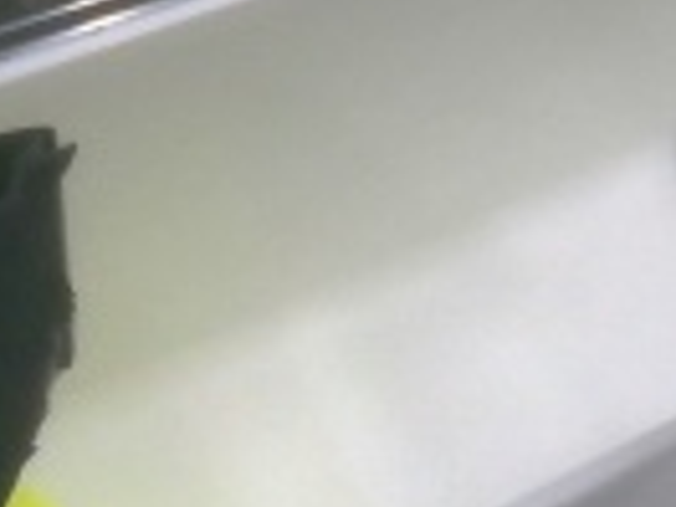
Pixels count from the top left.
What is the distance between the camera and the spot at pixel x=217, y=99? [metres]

Around 0.186 metres

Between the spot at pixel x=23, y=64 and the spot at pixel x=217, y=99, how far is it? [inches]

Around 1.3 inches

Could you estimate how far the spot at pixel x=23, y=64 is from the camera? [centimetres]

Around 16.6 centimetres

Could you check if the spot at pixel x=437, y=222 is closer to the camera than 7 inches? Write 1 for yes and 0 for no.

0

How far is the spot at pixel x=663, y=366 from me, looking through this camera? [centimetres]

Around 24.4 centimetres

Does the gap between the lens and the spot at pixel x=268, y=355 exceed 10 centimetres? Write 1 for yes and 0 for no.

1

